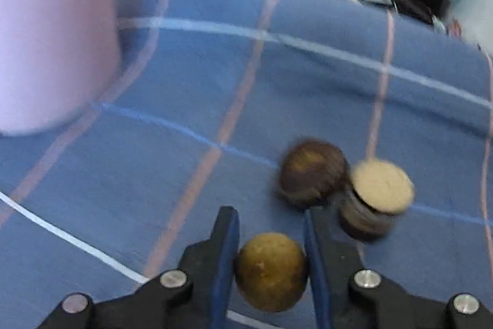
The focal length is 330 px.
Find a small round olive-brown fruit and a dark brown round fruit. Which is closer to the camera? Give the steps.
Small round olive-brown fruit: at (270, 271), depth ≈ 9.5 cm
Dark brown round fruit: at (312, 171), depth ≈ 16.0 cm
Depths: 9.5 < 16.0
Closer to the camera: small round olive-brown fruit
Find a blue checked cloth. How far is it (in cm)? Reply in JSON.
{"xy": [65, 197], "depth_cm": 14.4}
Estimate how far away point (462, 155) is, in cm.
20.2
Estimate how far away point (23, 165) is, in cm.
15.2
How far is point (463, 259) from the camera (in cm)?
15.6
